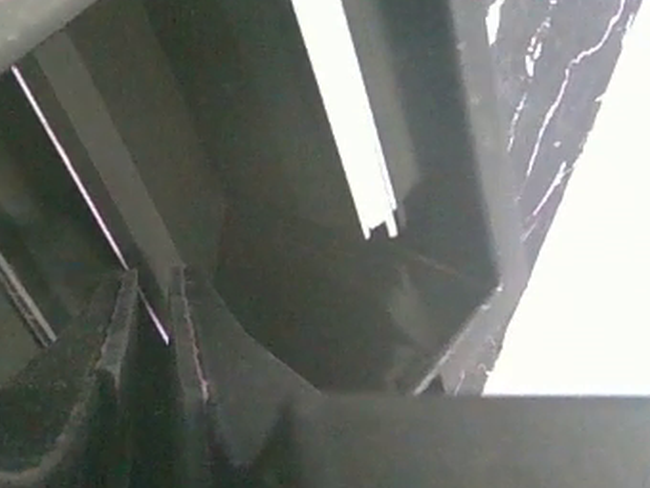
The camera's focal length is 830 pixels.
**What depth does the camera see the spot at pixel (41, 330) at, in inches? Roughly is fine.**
Looks like 7 in.

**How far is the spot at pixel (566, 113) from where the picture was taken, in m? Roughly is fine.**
0.36 m, roughly.

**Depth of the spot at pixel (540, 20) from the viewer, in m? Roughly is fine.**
Its depth is about 0.32 m.

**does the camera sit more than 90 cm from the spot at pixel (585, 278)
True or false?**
false

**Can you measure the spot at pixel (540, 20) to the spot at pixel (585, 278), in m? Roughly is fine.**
Best guess: 0.14 m.

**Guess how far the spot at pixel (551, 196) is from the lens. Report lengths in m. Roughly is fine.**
Approximately 0.38 m.

